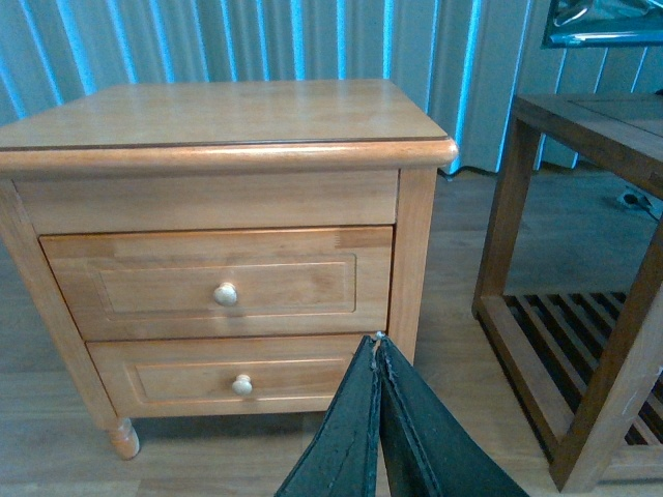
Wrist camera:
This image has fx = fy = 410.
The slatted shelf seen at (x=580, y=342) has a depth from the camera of 30in.
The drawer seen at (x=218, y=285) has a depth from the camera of 18in.
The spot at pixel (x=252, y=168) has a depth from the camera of 15in.
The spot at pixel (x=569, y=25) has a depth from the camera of 17in.
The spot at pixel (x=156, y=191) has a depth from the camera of 16in.
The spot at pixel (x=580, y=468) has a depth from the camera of 22in.
